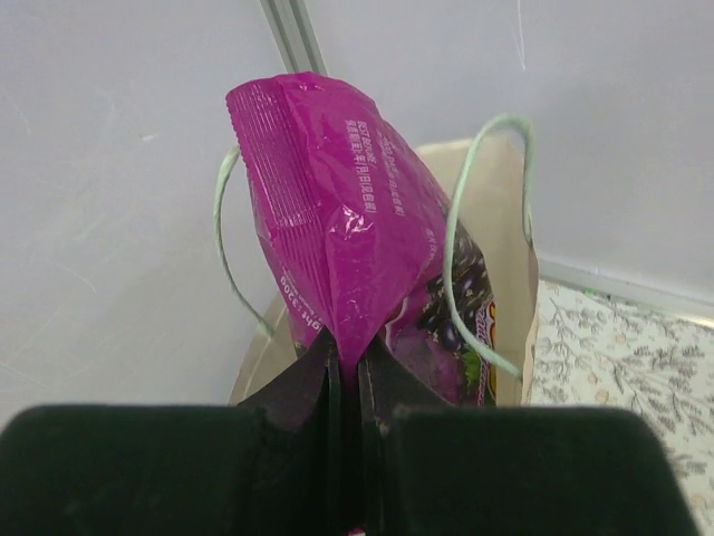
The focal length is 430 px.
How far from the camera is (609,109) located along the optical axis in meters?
0.350

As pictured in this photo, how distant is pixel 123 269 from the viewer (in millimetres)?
378

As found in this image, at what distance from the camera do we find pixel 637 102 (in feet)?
1.095

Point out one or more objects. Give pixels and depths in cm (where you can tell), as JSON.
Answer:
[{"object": "magenta bag", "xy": [347, 223], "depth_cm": 11.3}, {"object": "paper bag", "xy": [501, 213]}]

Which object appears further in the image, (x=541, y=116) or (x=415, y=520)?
(x=541, y=116)

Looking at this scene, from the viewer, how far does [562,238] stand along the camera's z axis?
0.486 meters

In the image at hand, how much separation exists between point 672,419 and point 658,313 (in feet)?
0.371

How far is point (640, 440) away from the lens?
0.033 m

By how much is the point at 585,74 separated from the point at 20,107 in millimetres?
411

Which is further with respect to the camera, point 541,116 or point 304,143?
point 541,116

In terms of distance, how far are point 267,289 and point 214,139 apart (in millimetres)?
195

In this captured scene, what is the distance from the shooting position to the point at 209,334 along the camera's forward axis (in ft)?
1.579

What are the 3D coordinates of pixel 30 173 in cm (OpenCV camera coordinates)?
(-23.2, -7.1, 30.2)

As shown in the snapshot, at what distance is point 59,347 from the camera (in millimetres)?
352

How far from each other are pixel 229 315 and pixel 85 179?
214 mm

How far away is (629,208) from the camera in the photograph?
41.0 centimetres

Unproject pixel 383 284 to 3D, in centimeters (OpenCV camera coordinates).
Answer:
(0.6, 0.3, 11.4)

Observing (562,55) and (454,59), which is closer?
(562,55)
